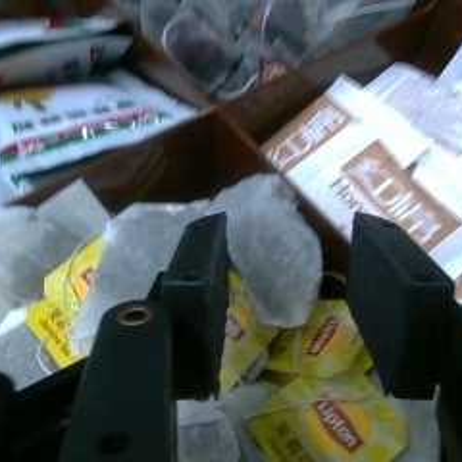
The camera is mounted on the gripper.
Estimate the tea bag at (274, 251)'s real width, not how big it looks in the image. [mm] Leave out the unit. 23
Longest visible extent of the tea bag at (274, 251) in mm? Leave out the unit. 42
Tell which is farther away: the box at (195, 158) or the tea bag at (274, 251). box
